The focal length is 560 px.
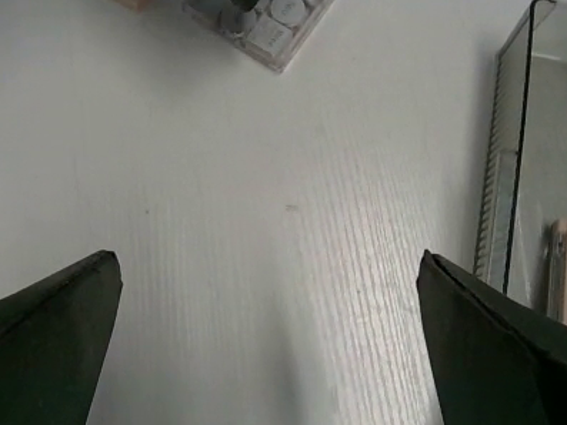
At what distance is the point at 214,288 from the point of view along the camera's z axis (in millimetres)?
294

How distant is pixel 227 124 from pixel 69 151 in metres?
0.089

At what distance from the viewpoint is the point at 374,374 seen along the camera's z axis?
11.20 inches

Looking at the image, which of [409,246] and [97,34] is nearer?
[409,246]

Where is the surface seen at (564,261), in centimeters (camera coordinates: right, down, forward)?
(14.3, 2.5, 28.1)

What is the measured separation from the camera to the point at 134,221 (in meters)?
0.303

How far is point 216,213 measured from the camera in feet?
0.997

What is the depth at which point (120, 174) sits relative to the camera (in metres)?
0.309

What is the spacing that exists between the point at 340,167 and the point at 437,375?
0.188 metres

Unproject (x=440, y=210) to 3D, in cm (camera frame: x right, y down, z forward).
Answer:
(8.6, -0.1, 30.5)

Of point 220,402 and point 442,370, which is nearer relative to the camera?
point 442,370

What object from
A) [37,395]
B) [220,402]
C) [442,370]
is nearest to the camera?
[37,395]

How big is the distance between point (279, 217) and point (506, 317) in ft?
0.685

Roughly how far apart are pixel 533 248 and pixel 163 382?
207 millimetres

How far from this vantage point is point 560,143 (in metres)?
0.314

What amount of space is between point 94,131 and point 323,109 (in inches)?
5.10

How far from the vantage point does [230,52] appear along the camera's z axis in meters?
0.326

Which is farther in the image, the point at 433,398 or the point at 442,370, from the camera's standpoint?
the point at 433,398

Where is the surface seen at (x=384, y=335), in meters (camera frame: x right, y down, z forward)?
(0.052, 0.064, 0.289)

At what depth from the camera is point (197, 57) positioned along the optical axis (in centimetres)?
32.6

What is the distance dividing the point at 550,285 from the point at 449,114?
0.108m

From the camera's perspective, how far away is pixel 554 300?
277mm

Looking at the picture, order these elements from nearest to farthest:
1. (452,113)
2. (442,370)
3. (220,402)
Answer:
(442,370) < (220,402) < (452,113)
